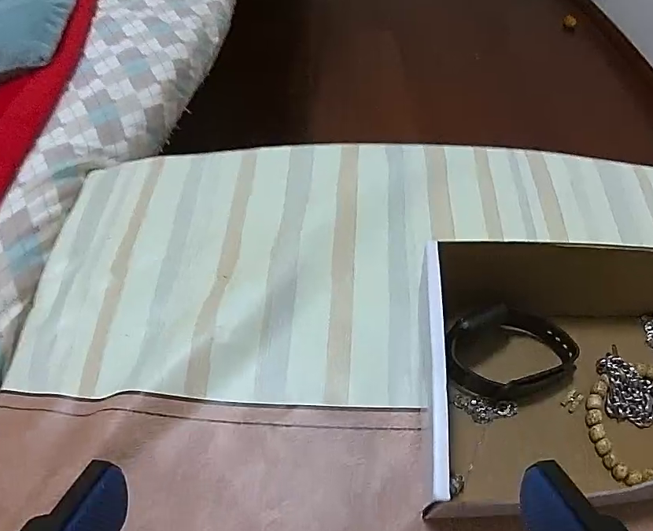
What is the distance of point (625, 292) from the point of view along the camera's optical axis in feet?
0.802

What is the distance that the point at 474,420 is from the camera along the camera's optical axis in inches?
9.48

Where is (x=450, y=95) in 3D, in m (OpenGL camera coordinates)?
(0.314, 0.441, -1.158)

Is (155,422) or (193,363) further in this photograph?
(193,363)

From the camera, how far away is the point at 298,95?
1200 millimetres

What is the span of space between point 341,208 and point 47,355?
0.753ft

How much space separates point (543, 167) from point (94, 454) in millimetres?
375

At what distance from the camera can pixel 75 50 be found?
1.590ft

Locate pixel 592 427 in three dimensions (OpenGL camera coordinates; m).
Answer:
(0.147, -0.085, -0.225)

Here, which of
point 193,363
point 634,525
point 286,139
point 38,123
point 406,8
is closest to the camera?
point 634,525

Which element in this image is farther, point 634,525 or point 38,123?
point 38,123

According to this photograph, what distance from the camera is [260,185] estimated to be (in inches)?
14.20

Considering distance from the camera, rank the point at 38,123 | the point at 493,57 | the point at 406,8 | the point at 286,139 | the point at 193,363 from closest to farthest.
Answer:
the point at 193,363
the point at 38,123
the point at 286,139
the point at 493,57
the point at 406,8

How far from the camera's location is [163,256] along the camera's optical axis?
0.329 meters

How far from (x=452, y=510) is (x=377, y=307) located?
0.134 metres

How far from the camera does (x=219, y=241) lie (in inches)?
13.06

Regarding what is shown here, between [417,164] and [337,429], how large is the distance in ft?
0.684

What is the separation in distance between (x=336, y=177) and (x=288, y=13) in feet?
4.679

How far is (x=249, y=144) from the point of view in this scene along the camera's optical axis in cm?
109.4

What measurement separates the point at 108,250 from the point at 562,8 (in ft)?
6.066

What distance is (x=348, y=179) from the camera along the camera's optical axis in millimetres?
352

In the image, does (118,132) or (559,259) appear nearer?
(559,259)

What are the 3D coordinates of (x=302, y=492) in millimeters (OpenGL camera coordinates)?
(-12, -116, -228)
